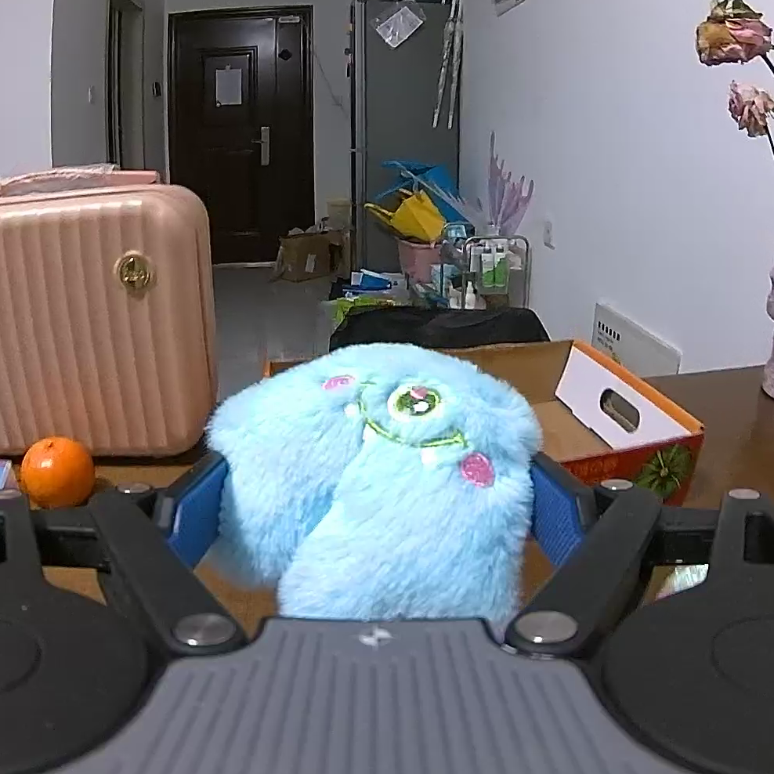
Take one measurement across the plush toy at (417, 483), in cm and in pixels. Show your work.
True size: about 7.0 cm
Endpoints: (225, 476), (532, 488)
Size in the image = sqrt((532 - 225)^2 + (488 - 476)^2) = 307 px
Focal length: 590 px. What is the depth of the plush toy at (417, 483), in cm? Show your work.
Distance from the camera = focal length * true size / size in the image = 590 * 7.0 / 307 = 13.5 cm
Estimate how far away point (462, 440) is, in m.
0.130
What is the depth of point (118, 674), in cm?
4.8
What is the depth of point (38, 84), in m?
2.163
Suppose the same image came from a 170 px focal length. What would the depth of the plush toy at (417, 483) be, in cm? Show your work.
Distance from the camera = focal length * true size / size in the image = 170 * 7.0 / 307 = 3.9 cm
